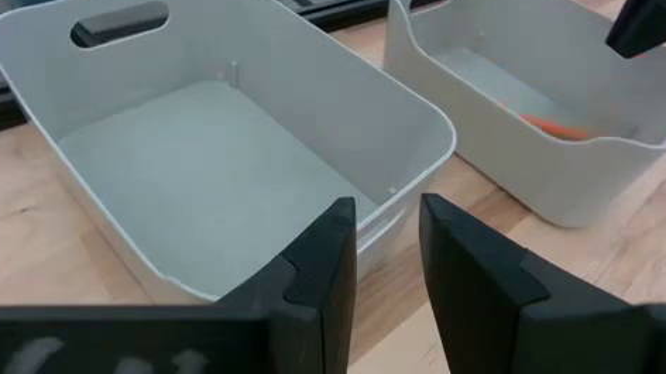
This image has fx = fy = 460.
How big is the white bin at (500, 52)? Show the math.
Physical span ≈ 17.6 cm
Edge pixels: (388, 23), (656, 159)
Span in pixels = sqrt((656 - 388)^2 + (159 - 23)^2) = 301 px
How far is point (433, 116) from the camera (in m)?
0.22
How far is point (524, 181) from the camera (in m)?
0.28
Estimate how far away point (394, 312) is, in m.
0.23
